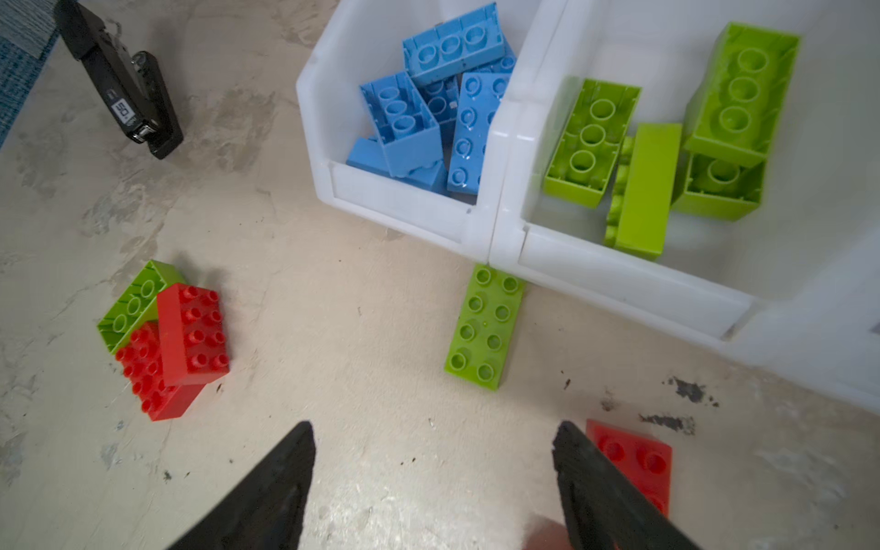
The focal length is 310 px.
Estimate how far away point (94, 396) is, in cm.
25.3
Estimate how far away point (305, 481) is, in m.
0.090
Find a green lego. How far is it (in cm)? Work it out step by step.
Pixel: (734, 106)
Edges: (720, 158), (757, 27)
Apparent size = √((757 − 720)² + (158 − 27)²) = 136 px
Actual size ≈ 6.6 cm
Depth = focal length × actual size ÷ apparent size = 310 × 6.6 ÷ 136 = 15.0 cm
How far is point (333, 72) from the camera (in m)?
0.172
